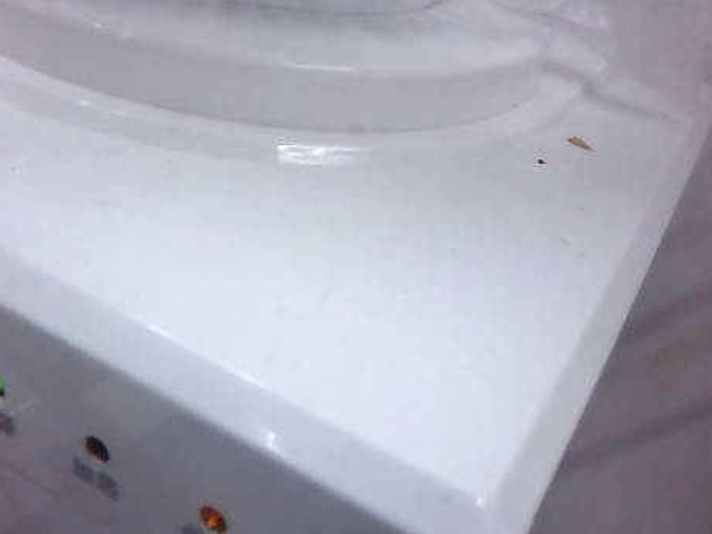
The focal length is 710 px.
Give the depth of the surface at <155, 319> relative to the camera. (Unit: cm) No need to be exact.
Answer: about 11 centimeters
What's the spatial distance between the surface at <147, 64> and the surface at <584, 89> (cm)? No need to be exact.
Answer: about 15 centimeters
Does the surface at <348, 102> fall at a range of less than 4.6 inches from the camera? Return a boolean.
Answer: false
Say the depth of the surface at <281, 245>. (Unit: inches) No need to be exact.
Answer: about 5 inches
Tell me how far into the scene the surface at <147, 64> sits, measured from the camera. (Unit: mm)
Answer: about 166 millimeters
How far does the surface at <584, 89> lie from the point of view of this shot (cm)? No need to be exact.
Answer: about 24 centimeters
